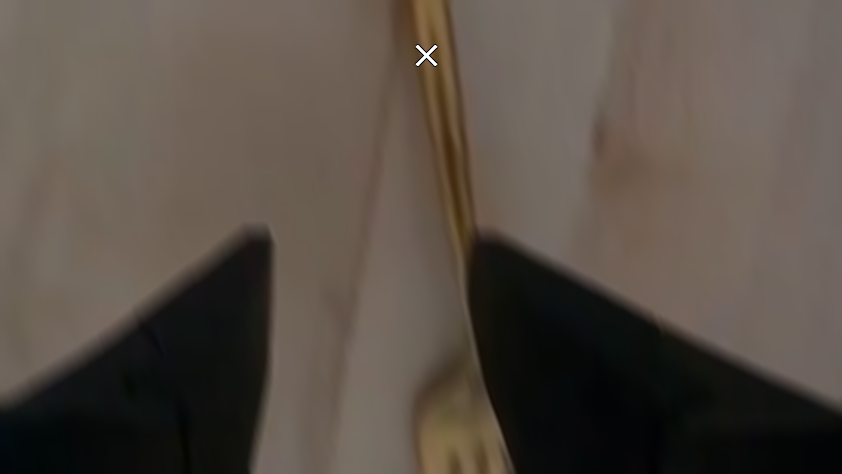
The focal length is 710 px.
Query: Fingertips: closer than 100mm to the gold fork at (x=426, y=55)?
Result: yep
